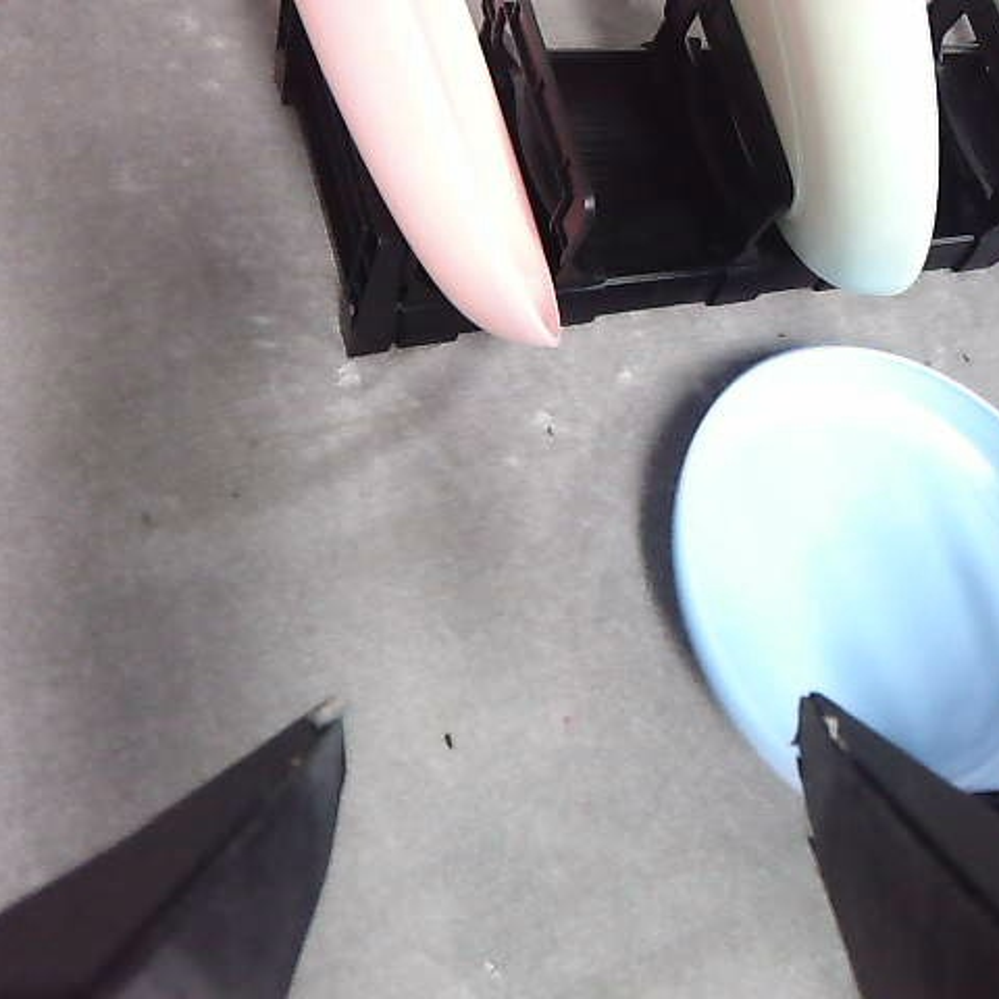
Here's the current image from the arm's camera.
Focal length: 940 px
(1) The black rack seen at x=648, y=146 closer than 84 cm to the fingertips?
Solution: yep
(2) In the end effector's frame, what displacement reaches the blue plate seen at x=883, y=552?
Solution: right 13.2 cm, down 9.2 cm, forward 26.7 cm
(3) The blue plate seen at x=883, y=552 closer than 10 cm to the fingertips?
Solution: nope
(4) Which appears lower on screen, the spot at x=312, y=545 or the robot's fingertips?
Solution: the robot's fingertips
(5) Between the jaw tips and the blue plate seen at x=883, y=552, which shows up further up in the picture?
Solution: the blue plate seen at x=883, y=552
